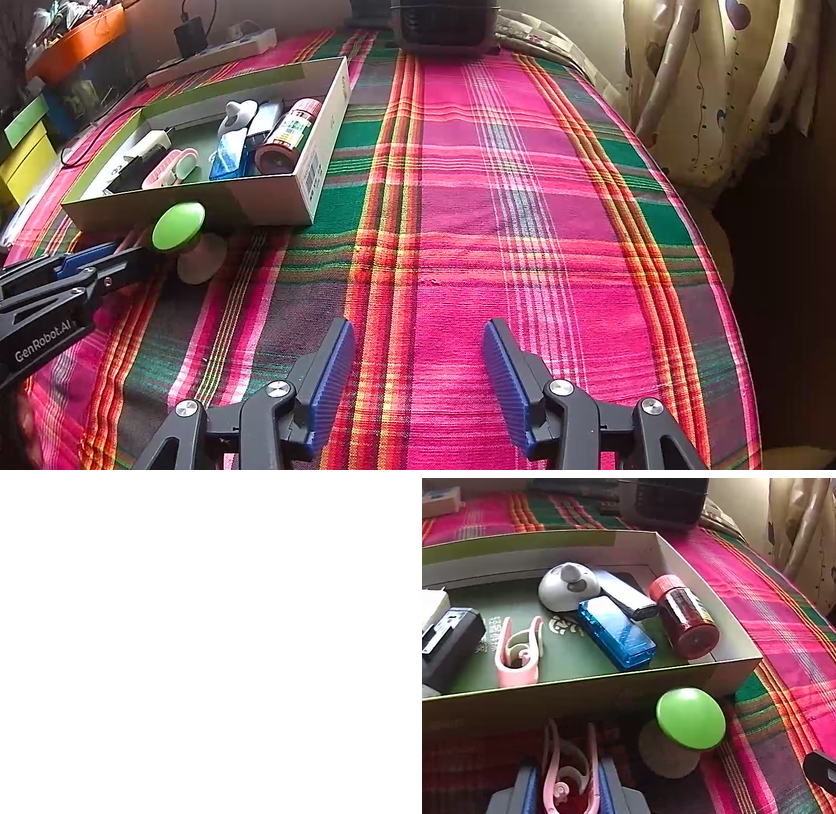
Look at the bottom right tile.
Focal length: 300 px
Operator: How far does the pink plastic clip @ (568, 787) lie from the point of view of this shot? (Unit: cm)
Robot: ~11.2 centimeters
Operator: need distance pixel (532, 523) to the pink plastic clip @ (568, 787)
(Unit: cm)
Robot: ~31.0 centimeters
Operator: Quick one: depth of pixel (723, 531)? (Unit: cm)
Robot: ~46.1 centimeters
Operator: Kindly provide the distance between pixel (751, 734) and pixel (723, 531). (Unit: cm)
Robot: ~39.6 centimeters
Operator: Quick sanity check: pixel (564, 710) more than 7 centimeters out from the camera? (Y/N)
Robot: Y
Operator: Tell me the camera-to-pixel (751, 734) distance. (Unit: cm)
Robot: ~16.2 centimeters
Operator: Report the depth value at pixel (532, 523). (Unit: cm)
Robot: ~32.3 centimeters
